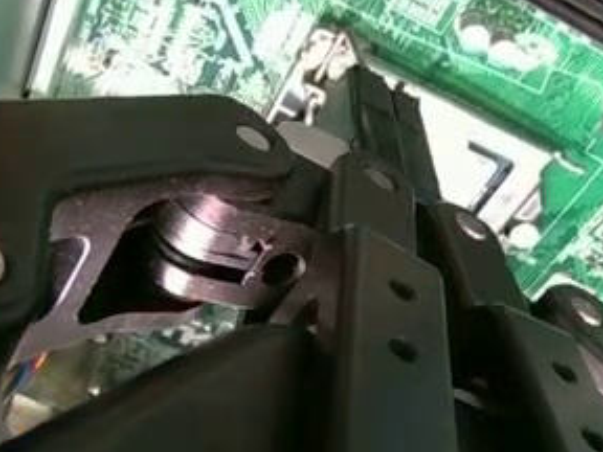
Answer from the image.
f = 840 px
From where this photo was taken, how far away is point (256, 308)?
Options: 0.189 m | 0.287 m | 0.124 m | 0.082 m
0.124 m

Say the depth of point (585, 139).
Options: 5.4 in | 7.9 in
7.9 in

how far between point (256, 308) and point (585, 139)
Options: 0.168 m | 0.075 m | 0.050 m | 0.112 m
0.112 m

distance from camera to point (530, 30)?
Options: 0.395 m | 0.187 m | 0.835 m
0.187 m

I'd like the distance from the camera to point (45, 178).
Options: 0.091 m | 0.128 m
0.091 m

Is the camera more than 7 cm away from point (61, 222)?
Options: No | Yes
Yes

